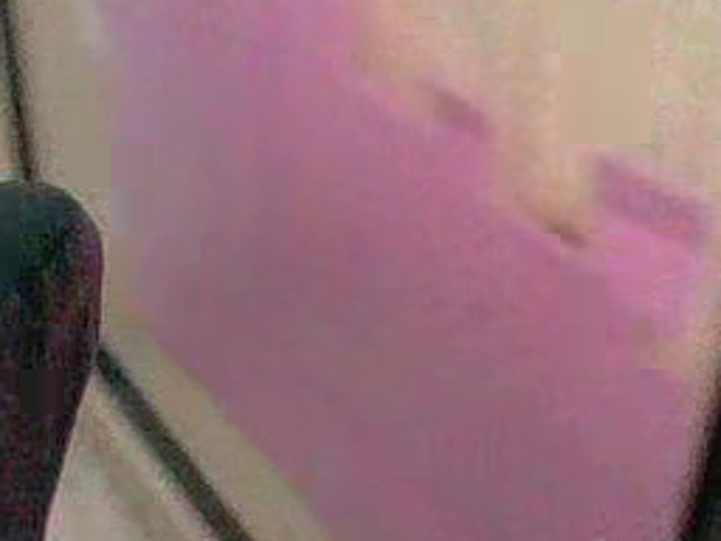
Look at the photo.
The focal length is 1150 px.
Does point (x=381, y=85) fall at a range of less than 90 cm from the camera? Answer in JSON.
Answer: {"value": true}
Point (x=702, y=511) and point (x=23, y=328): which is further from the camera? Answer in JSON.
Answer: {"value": "point (x=702, y=511)"}
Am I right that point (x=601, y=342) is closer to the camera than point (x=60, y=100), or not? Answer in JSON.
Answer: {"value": true}
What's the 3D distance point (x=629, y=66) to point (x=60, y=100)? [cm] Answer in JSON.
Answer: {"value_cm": 62.7}
